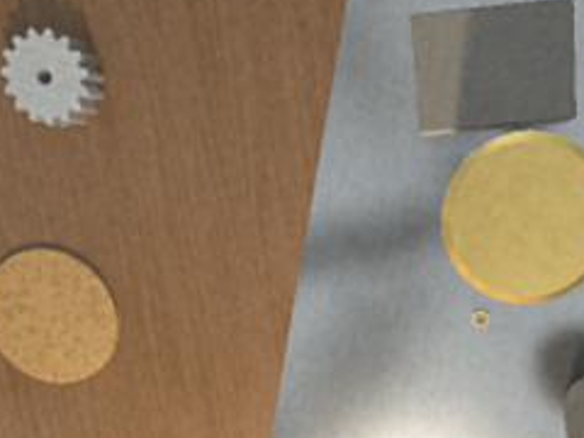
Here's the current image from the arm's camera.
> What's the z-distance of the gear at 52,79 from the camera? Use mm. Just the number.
404
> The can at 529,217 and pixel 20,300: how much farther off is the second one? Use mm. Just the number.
190
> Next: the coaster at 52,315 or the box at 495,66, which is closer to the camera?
box
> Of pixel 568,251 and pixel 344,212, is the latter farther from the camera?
Yes
